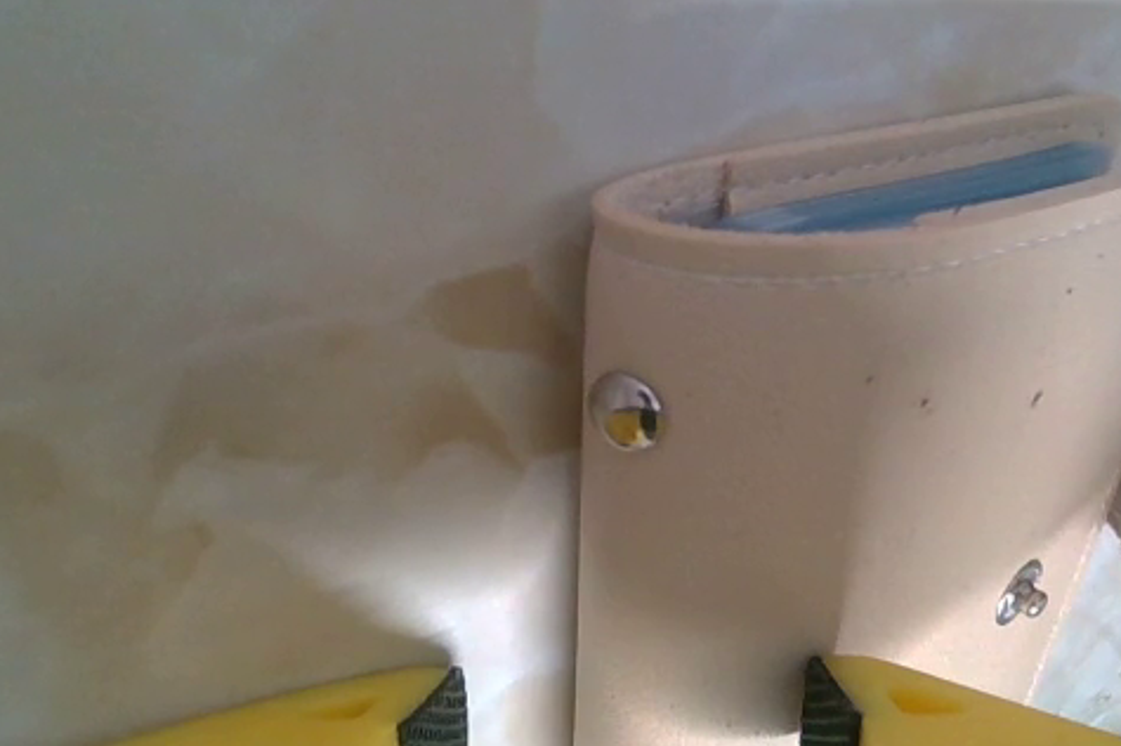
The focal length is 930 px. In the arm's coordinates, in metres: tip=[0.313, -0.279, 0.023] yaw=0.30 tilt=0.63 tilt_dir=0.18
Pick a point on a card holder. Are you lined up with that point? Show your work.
Card holder: at (850, 426)
Where the gripper would land, going straight down: (629, 696)
Gap right in the image ~ 0.014 m
Gap up in the image ~ 0.034 m
Image right, in the arm's axes = (cos(yaw), sin(yaw)) = (cos(0.30), sin(0.30)) = (0.955, 0.296)
Image up, in the arm's axes = (-sin(yaw), cos(yaw)) = (-0.296, 0.955)
Move = gap right * image right + gap up * image up = 0.014 * (0.955, 0.296) + 0.034 * (-0.296, 0.955) = (0.003, 0.037) m
Goal = tip + move = (0.313, -0.279) + (0.003, 0.037) = (0.316, -0.242) m
Distance to move = sqrt(0.003**2 + 0.037**2) = 0.037 m
Lined up (within 0.02 m)? 0.037 >= 0.02, so no
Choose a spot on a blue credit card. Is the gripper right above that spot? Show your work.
Blue credit card: at (886, 206)
Where the gripper would land, going straight down: (629, 696)
Gap right in the image ~ 0.035 m
Gap up in the image ~ 0.043 m
Image right, in the arm's axes = (cos(yaw), sin(yaw)) = (cos(0.30), sin(0.30)) = (0.955, 0.296)
Image up, in the arm's axes = (-sin(yaw), cos(yaw)) = (-0.296, 0.955)
Move = gap right * image right + gap up * image up = 0.035 * (0.955, 0.296) + 0.043 * (-0.296, 0.955) = (0.021, 0.051) m
Goal = tip + move = (0.313, -0.279) + (0.021, 0.051) = (0.334, -0.228) m
Distance to move = sqrt(0.021**2 + 0.051**2) = 0.055 m
Lined up (within 0.02 m)? 0.055 >= 0.02, so no
